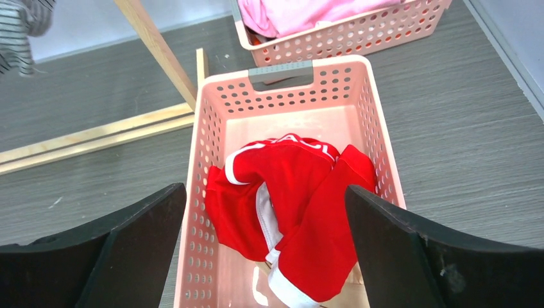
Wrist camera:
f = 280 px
Say whether the arm needs to shift left or right to align with the striped cloth at pixel column 25, row 14.
=> Going by the photo, left.
Along the gripper's forward direction, how far do the fingertips have left to the striped cloth at pixel column 25, row 14?
=> 7.1 inches from the fingertips.
L/R offset to the pink cloth at pixel column 278, row 18 from the tips?
=> 0.7 inches right.
After going 9.2 inches forward, am I still short of the pink cloth at pixel column 278, row 18?
=> Yes
